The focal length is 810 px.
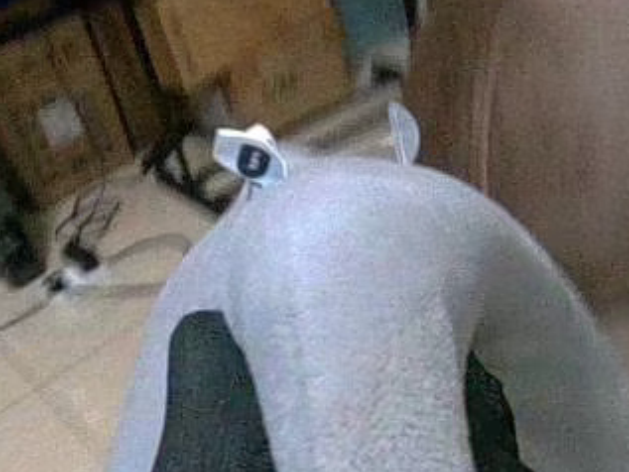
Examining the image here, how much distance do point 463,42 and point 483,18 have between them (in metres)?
0.020

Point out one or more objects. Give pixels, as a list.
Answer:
- small white tag (247,153)

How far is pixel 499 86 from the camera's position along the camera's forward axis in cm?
55.0

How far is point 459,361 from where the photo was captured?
6.9cm

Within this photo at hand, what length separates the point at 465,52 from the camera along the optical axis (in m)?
0.561

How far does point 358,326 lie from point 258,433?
12 millimetres

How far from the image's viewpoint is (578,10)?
0.555 metres

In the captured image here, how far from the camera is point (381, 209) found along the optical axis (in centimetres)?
8.0

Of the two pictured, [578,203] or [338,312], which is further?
[578,203]

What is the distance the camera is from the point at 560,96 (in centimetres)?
55.4

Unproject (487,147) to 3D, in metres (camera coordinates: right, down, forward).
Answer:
(0.116, -0.058, 0.555)

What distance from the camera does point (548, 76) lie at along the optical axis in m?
0.551

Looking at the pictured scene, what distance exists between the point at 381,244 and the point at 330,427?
0.020m

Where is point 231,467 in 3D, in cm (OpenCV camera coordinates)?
(-0.7, 1.8, 6.1)

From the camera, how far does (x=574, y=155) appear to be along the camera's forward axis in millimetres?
563
